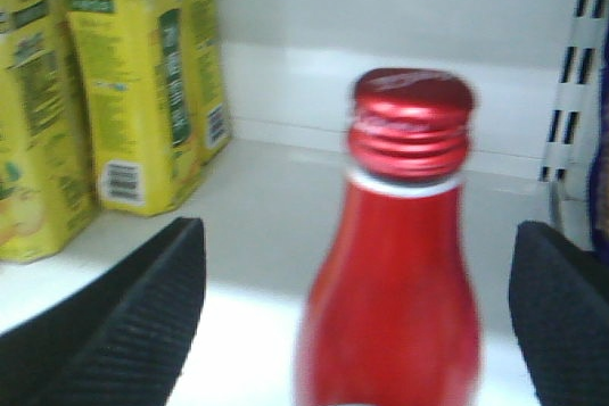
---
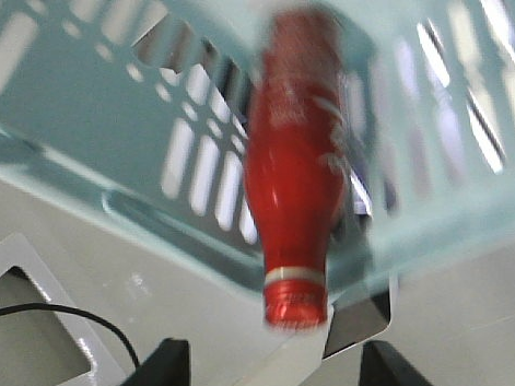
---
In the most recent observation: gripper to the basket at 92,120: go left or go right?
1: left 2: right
1
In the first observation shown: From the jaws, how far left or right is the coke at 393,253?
Right: 0.6 centimeters
